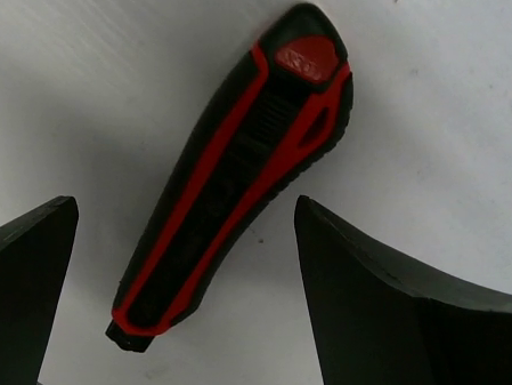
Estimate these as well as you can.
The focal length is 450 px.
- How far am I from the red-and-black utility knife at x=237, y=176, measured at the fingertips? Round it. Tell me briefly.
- It measures 2 cm.
